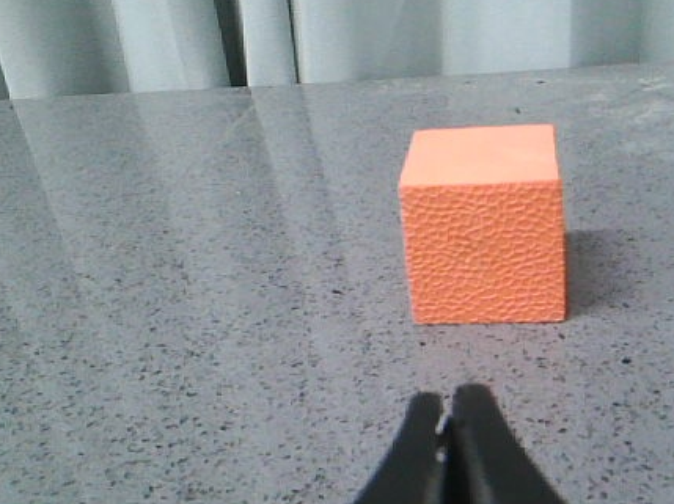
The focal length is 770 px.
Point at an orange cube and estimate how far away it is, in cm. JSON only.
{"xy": [481, 200], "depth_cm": 27.6}
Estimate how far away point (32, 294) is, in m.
0.349
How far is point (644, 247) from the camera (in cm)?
34.7
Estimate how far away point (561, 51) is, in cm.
63.5
